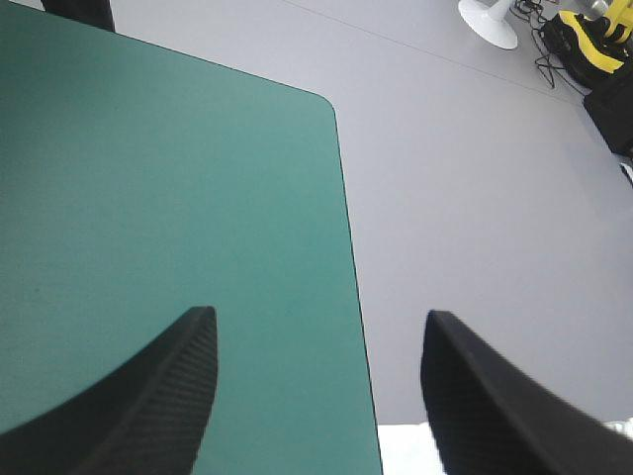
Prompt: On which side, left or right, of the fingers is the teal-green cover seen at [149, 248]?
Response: Left

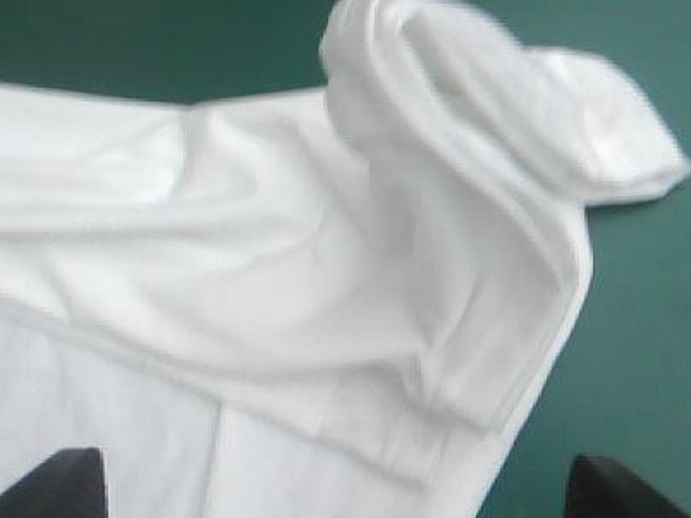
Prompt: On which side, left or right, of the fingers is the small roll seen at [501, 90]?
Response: Right

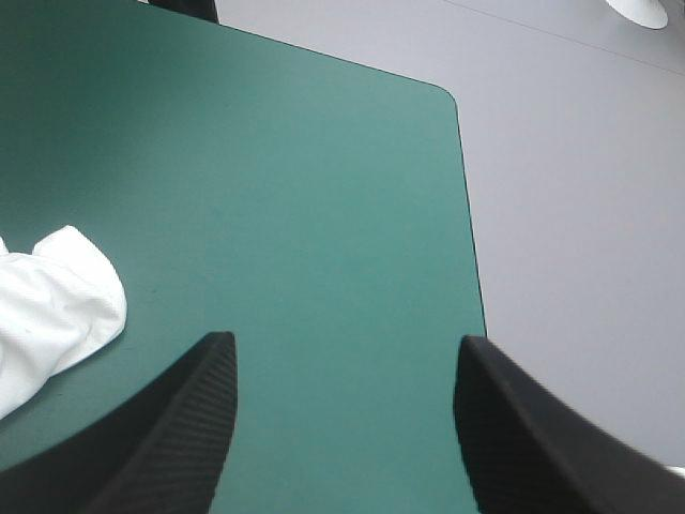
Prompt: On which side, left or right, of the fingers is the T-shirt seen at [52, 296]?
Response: Left

